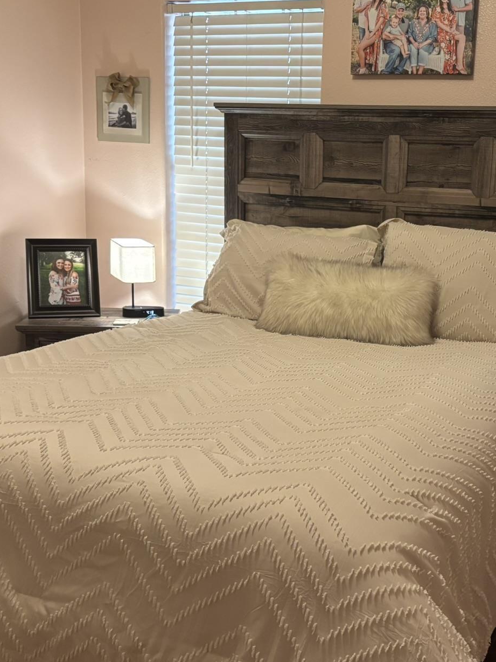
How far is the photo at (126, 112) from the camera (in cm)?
394.2
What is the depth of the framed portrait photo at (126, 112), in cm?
394.2
